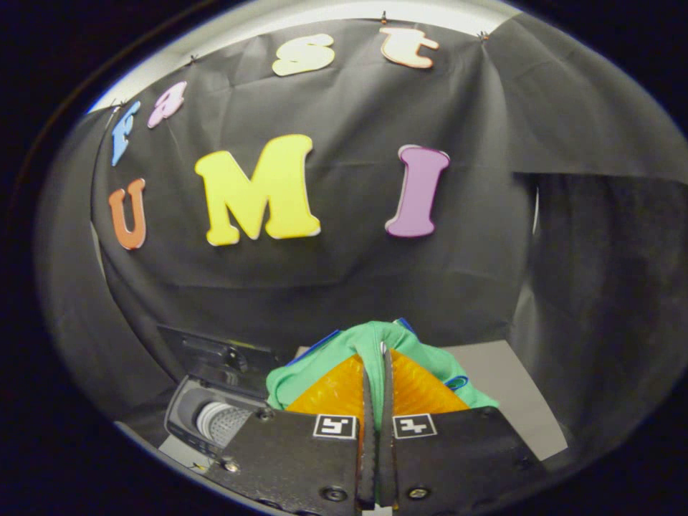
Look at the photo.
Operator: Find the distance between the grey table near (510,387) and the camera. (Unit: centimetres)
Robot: about 43.6 cm
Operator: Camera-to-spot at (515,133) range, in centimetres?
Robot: about 42.1 cm
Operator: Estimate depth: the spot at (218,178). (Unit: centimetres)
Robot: about 56.8 cm
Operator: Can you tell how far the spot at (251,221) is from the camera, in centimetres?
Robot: about 62.3 cm
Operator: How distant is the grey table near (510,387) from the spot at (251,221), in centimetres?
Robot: about 94.8 cm
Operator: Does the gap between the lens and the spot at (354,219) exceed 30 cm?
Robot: yes
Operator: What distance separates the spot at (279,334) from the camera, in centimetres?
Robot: about 75.9 cm
